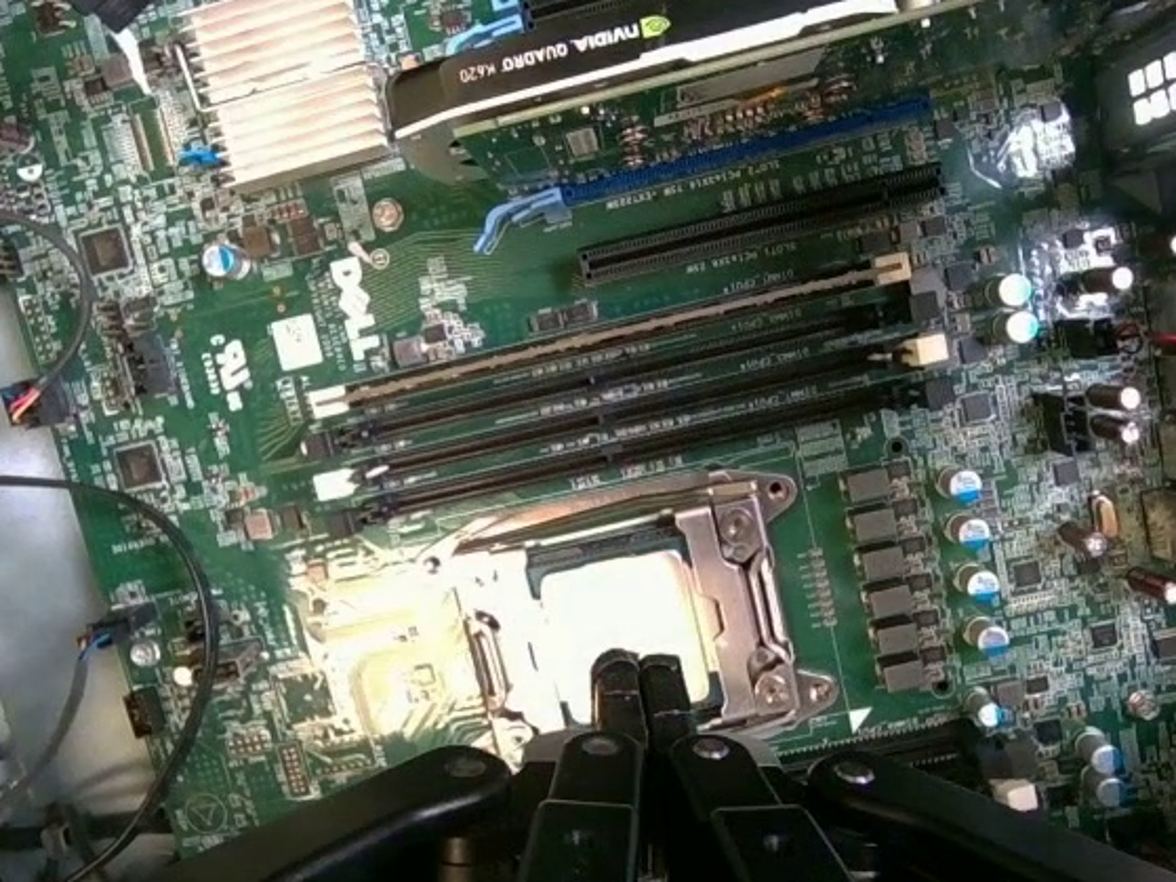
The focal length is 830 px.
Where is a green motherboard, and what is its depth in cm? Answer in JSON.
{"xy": [365, 485], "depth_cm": 21.5}
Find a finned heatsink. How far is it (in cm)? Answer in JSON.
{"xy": [285, 85], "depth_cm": 20.4}
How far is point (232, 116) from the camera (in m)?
0.21
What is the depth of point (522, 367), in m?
0.22
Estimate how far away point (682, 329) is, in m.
0.21
